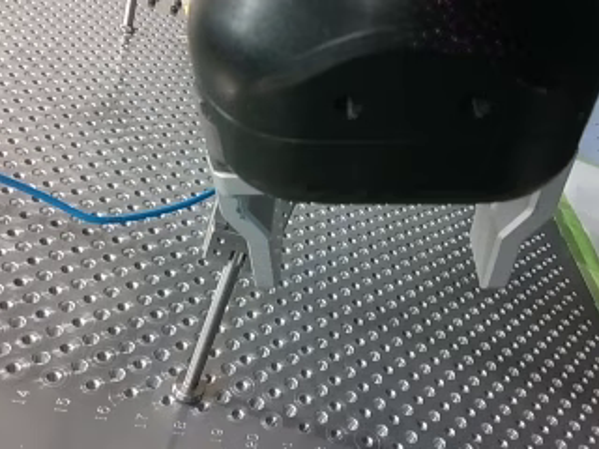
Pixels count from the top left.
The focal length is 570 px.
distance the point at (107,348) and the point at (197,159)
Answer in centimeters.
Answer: The straight-line distance between the point at (107,348) and the point at (197,159) is 23.4 centimetres.
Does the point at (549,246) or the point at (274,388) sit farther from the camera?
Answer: Of the point at (549,246) and the point at (274,388), the camera is farther from the point at (549,246).
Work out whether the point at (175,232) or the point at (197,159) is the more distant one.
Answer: Ranking the point at (175,232) and the point at (197,159) by depth, the farther comes out as the point at (197,159).
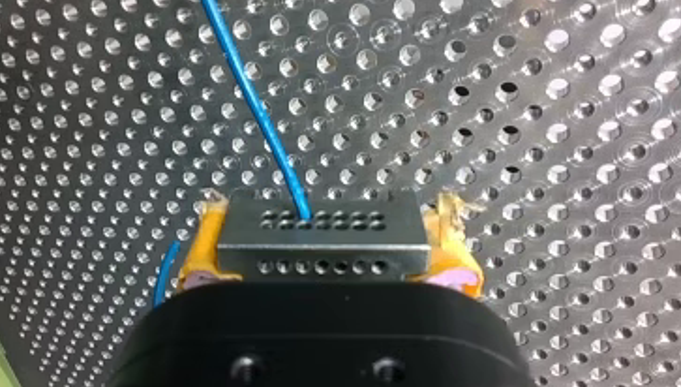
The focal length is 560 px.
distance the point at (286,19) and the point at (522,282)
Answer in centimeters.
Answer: The straight-line distance between the point at (286,19) and the point at (522,282) is 17.8 centimetres.
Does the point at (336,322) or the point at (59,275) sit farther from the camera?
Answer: Of the point at (336,322) and the point at (59,275), the camera is farther from the point at (59,275).
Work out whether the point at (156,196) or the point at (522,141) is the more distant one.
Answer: Ranking the point at (156,196) and the point at (522,141) by depth, the farther comes out as the point at (156,196).
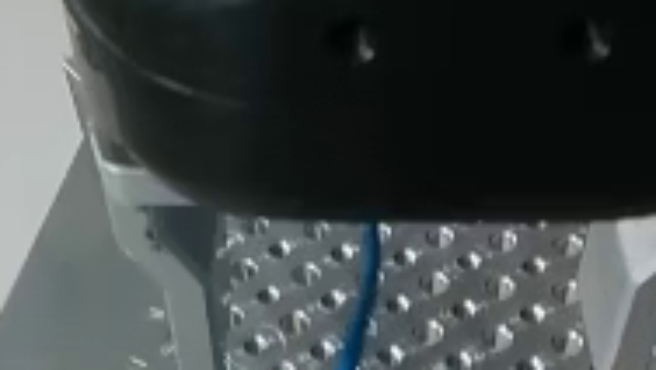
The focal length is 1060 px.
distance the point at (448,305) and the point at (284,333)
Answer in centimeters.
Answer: The straight-line distance between the point at (448,305) and the point at (284,333) is 5.0 centimetres.
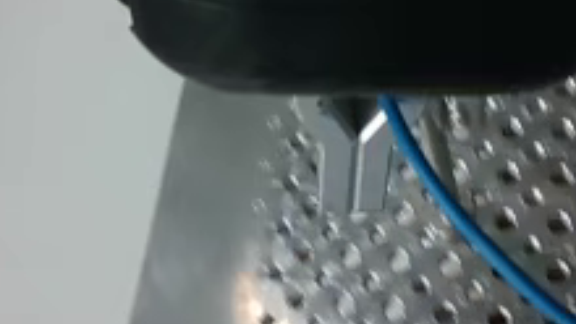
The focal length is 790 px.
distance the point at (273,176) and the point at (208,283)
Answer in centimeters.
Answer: The straight-line distance between the point at (273,176) and the point at (208,283) is 5.4 centimetres.
